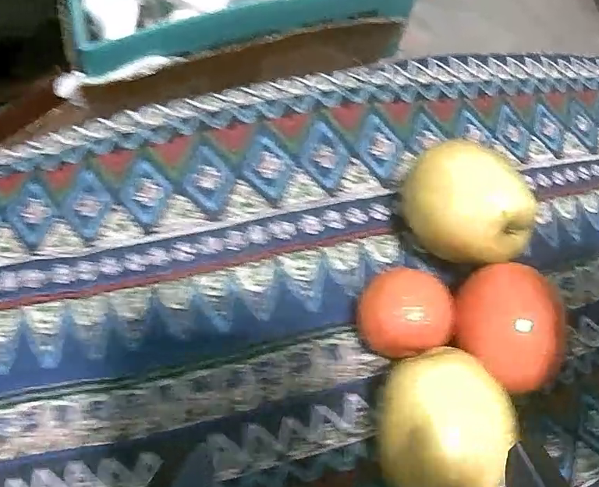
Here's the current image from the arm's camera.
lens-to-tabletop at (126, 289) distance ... 24.5 cm.
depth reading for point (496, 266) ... 22.2 cm.
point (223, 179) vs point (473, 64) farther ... Point (473, 64).
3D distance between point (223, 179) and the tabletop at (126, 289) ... 8.5 cm.
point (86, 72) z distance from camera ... 38.7 cm.
